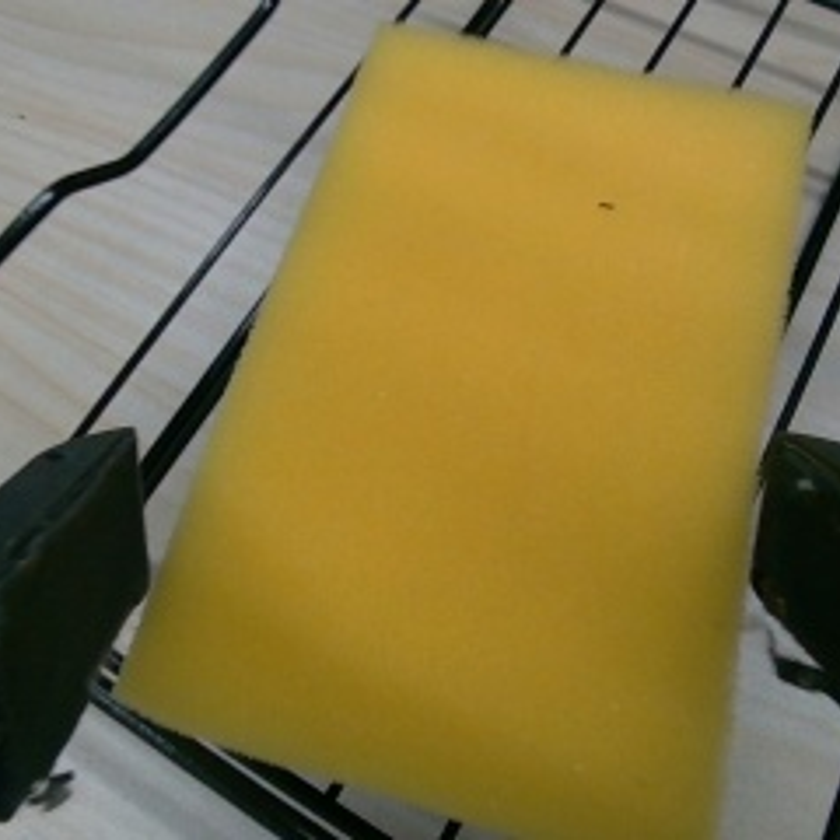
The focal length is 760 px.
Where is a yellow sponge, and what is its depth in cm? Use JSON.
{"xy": [439, 624], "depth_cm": 8.9}
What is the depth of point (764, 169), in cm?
11.2
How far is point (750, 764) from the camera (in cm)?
14.4
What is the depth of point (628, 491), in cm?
10.1
